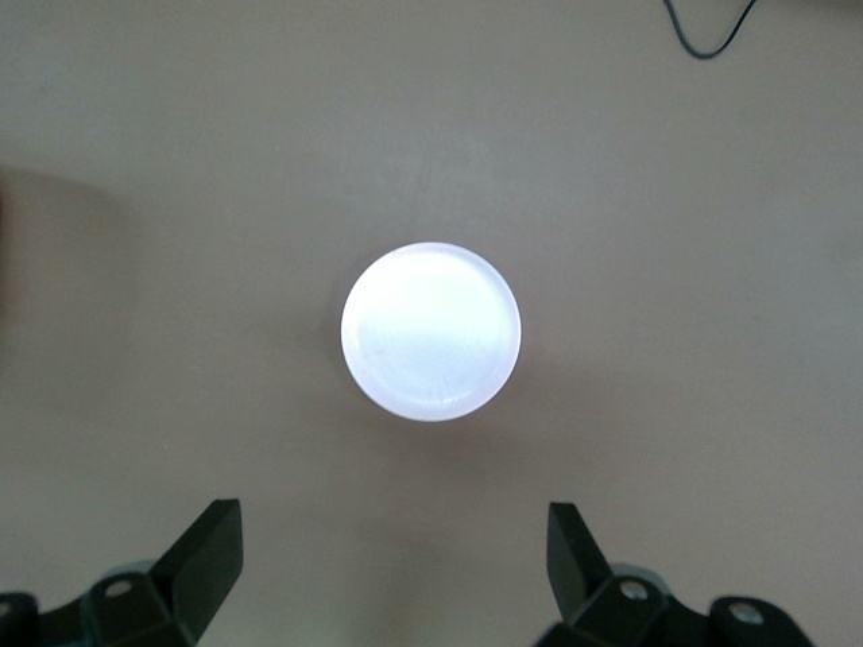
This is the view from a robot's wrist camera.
Prompt: Could you tell me whether the white plate @ x=429, y=320 would fit into a gap 45 centimeters wide?
Response: yes

Prompt: the depth at the white plate @ x=429, y=320 in centimeters?
Response: 55 centimeters

